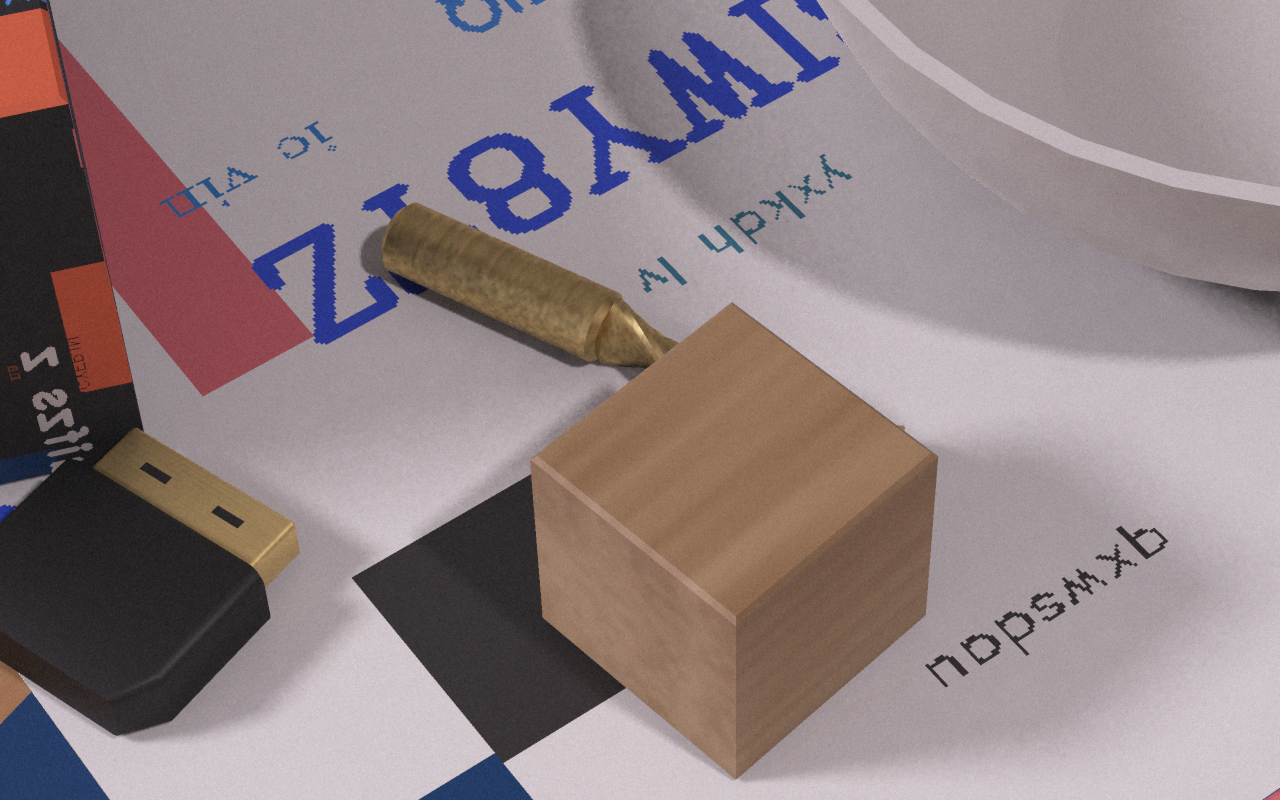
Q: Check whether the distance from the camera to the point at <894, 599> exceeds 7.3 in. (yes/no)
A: Yes.
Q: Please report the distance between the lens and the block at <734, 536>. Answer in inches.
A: 15 in.
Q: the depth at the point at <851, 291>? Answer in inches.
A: 18 in.
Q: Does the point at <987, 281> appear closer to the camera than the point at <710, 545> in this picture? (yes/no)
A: No.
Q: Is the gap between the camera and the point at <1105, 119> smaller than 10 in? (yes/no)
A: No.
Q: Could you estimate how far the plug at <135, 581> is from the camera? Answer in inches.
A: 16 in.
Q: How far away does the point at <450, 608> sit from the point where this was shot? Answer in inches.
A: 17 in.
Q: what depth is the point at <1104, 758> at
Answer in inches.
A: 16 in.
